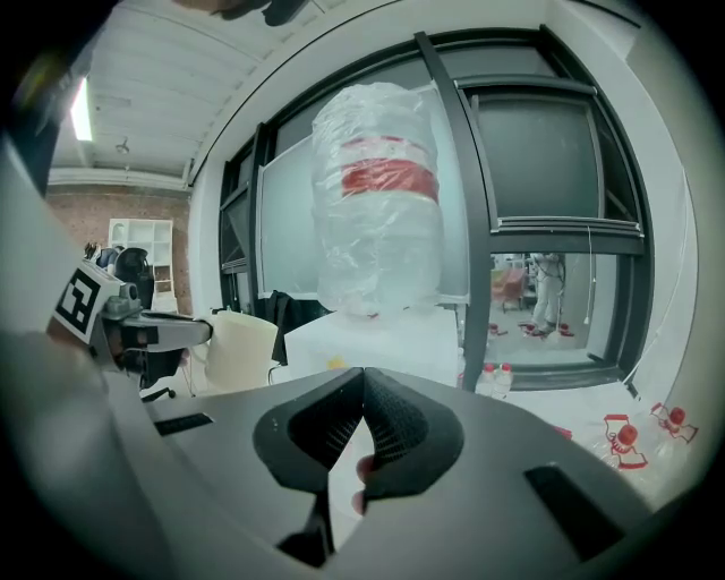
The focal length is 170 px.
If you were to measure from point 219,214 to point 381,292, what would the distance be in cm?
258.4

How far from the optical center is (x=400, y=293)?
0.818ft

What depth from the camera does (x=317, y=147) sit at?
10.68 inches

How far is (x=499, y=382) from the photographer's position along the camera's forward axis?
18.61 inches

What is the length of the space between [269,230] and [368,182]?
143.9 cm

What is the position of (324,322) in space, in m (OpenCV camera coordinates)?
(-0.081, 0.076, 0.329)

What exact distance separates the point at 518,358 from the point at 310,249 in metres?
1.347

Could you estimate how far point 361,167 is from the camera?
233mm

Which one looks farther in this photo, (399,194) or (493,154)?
(493,154)

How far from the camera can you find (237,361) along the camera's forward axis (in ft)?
0.552

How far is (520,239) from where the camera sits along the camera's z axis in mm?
523

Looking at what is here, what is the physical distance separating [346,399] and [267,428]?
4.3 cm

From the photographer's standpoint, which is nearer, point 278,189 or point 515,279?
point 515,279

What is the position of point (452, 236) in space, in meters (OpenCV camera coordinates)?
(0.383, -0.212, 0.697)

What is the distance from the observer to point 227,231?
67.93 inches

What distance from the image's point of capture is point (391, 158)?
0.230 meters

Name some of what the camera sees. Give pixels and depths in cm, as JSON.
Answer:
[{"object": "cup", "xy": [242, 351], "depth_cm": 17.1}]

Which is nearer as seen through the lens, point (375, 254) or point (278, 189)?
point (375, 254)
